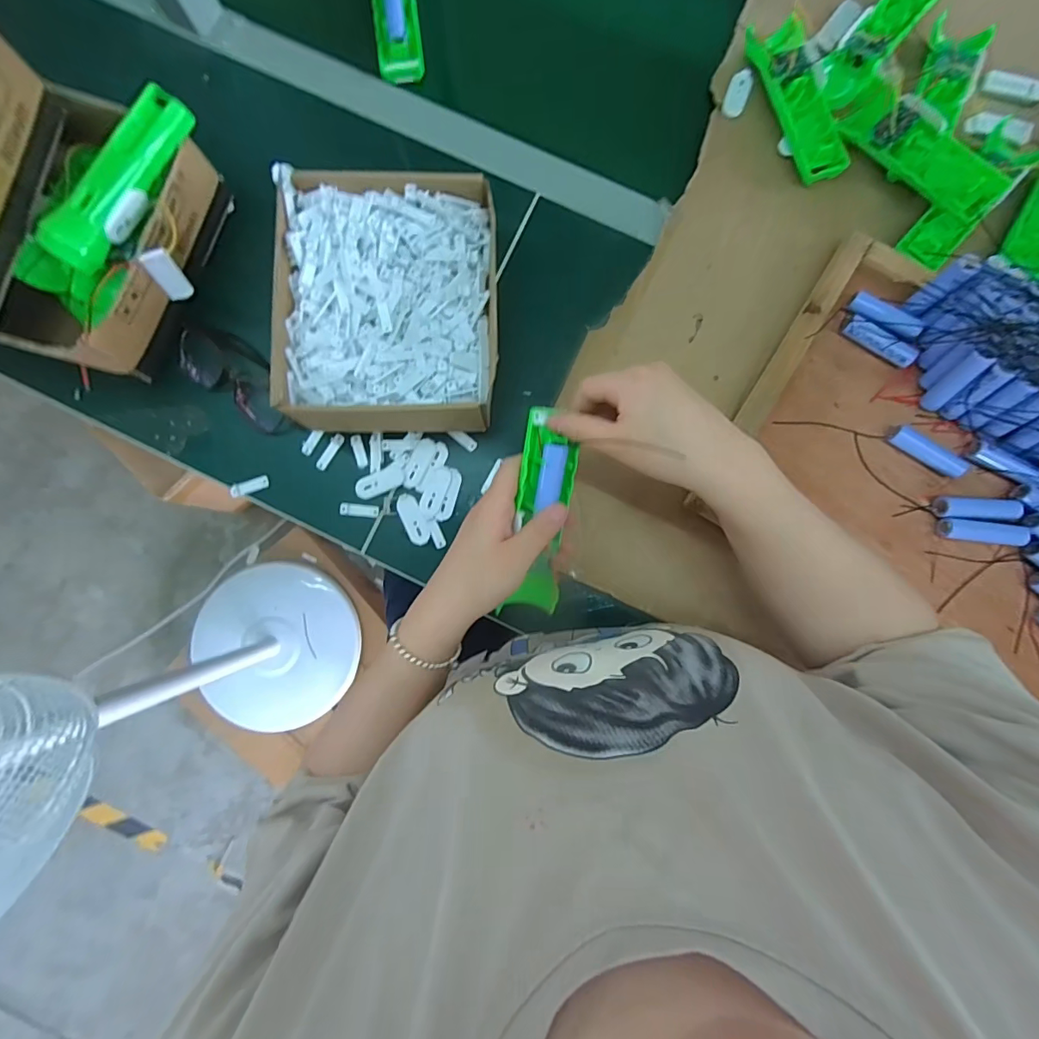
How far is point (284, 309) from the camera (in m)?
0.40
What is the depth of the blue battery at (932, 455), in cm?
43.3
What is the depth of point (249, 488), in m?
0.47
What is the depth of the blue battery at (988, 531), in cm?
43.1
